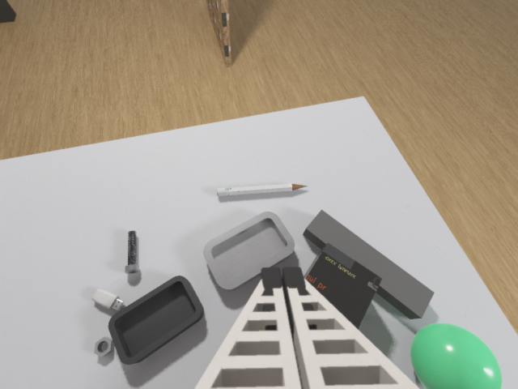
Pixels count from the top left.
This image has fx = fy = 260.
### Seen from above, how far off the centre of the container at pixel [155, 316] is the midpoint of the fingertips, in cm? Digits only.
9

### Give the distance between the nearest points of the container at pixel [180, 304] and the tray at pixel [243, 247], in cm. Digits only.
2

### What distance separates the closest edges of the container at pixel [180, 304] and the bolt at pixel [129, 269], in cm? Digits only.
3

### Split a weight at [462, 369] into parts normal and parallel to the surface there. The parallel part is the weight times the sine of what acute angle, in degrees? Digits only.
24

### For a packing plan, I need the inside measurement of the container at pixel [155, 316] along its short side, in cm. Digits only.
3

